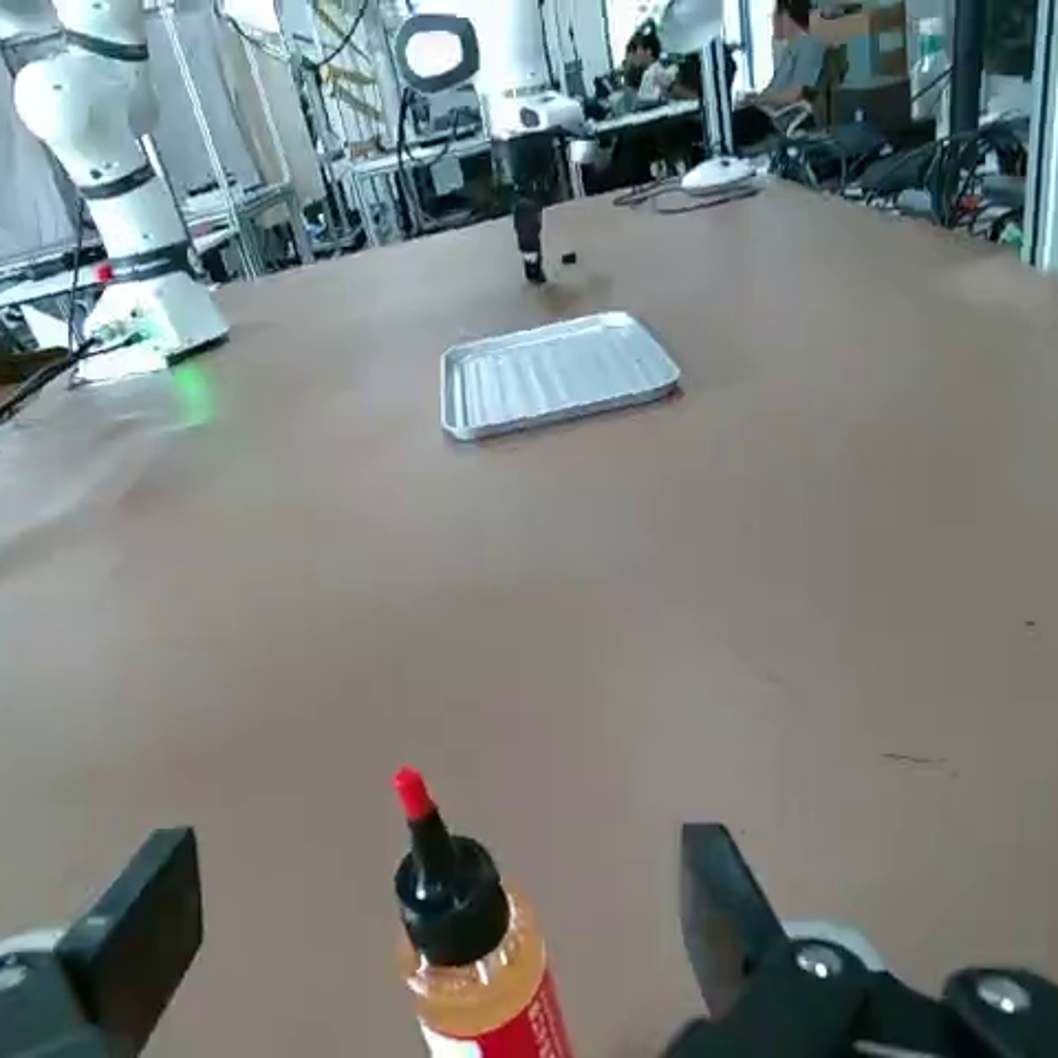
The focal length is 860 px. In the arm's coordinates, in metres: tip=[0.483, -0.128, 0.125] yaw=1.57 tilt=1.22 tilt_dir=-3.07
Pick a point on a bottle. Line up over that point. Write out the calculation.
Bottle: at (474, 964)
Spot straight below the gripper: (502, 992)
Offset right in the image ≈ -0.005 m
Offset up in the image ≈ 0.003 m
Image right, in the arm's axes = (cos(yaw), sin(yaw)) = (cos(1.57), sin(1.57)) = (0.001, 1.000)
Image up, in the arm's axes = (-sin(yaw), cos(yaw)) = (-1.000, 0.001)
Move = offset right * image right + offset up * image up = -0.005 * (0.001, 1.000) + 0.003 * (-1.000, 0.001) = (-0.003, -0.005) m
Target = tip + move = (0.483, -0.128) + (-0.003, -0.005) = (0.480, -0.133) m
Length of the move = sqrt((-0.003)^2 + (-0.005)^2) = 0.006 m
Lined up to begin with (within 0.02 m)? 0.006 < 0.02, so yes
